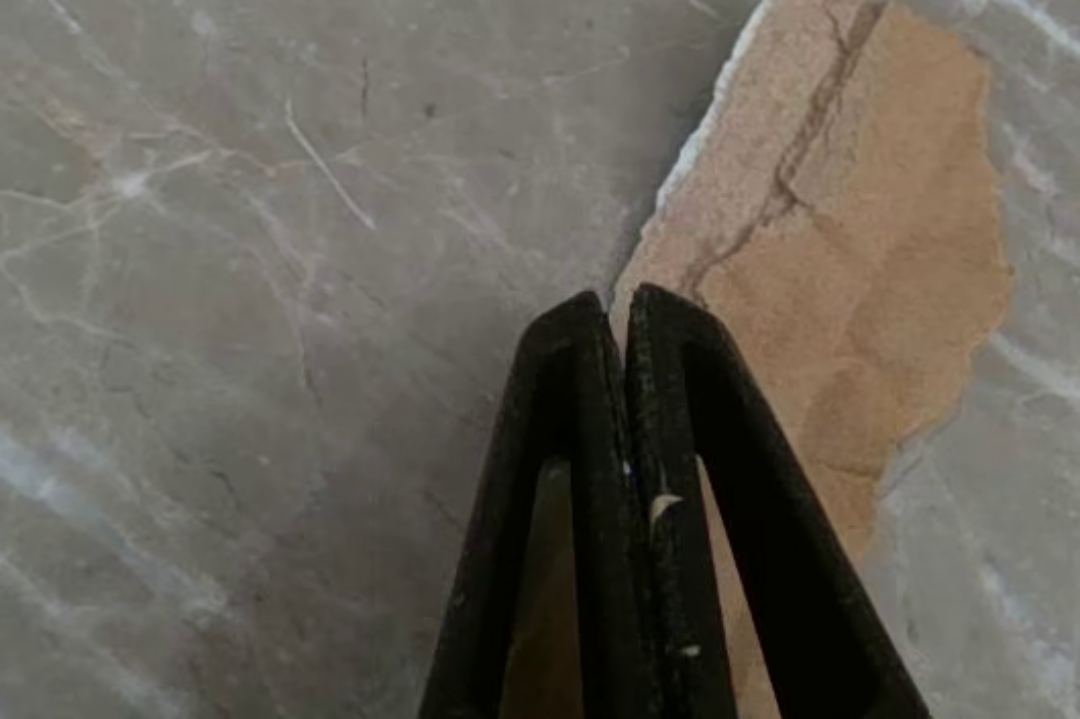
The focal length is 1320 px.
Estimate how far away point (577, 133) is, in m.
0.130
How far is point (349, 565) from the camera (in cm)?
11.1
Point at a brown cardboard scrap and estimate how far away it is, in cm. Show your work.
Pixel: (842, 233)
Opposite edges: (670, 173), (986, 338)
Span in pixels = √((986 - 670)² + (338 - 173)²) = 356 px
True span ≈ 3.7 cm
Distance = focal length × true span / span in pixels = 1320 × 3.7 / 356 = 13.7 cm
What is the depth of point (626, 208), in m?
0.129
